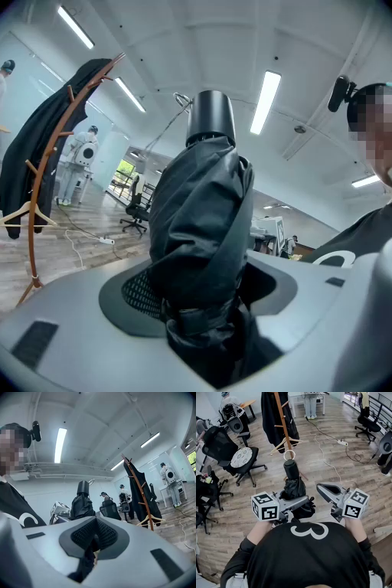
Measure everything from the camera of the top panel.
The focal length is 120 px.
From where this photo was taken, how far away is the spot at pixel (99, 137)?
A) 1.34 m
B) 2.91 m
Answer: B
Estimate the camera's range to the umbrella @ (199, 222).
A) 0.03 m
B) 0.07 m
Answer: B
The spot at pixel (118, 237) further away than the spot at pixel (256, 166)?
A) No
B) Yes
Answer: A
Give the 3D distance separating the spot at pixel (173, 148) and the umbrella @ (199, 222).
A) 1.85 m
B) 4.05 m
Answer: B
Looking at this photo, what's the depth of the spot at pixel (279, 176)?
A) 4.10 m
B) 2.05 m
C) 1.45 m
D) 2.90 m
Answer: D
